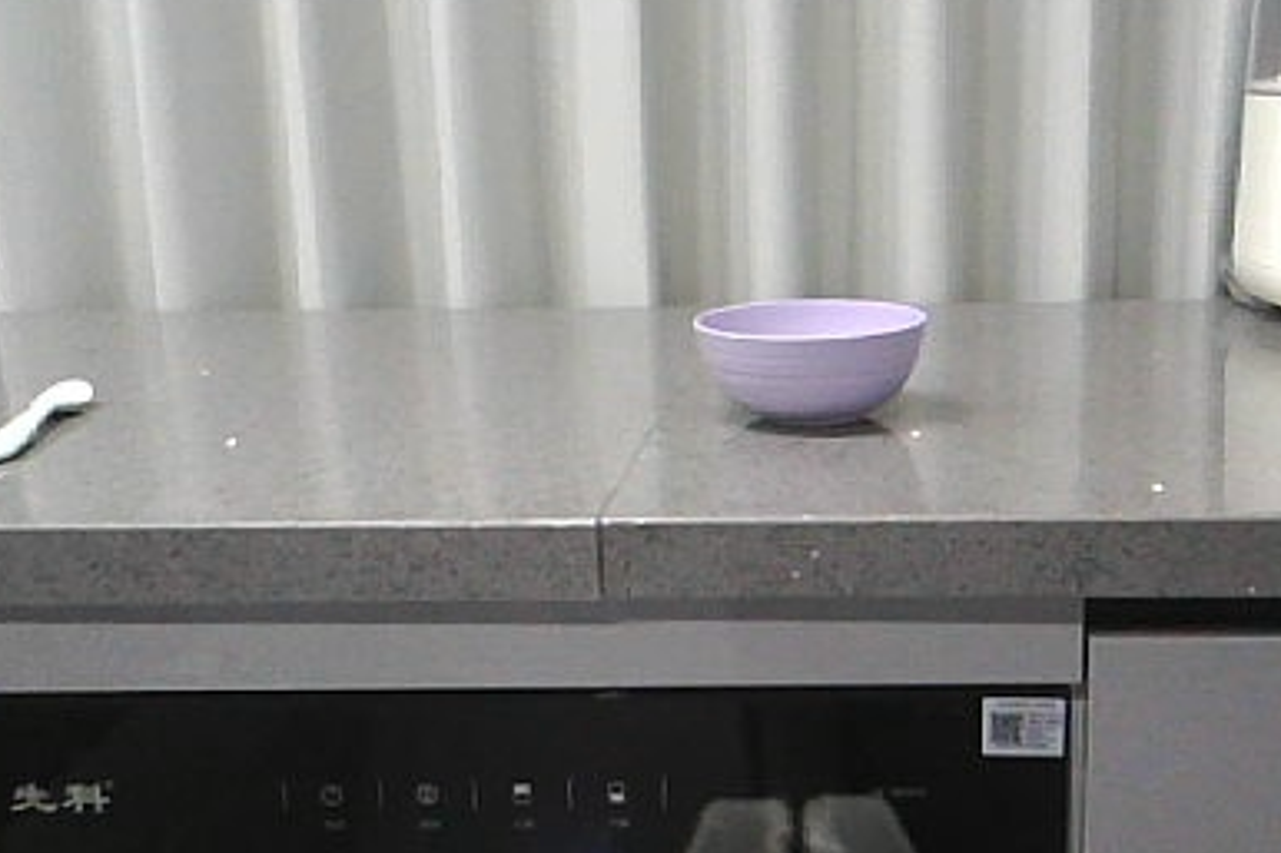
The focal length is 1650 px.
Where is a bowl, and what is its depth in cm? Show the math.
Pixel: (814, 363)
Opposite edges: (708, 361), (914, 361)
Apparent size = 914 − 708 = 206 px
True size ≈ 11.2 cm
Distance = focal length × true size ÷ apparent size = 1650 × 11.2 ÷ 206 = 89.7 cm
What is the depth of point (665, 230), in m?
1.358
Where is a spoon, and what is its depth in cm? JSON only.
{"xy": [68, 396], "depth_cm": 98.5}
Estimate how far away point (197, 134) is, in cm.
136.1
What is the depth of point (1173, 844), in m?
0.789
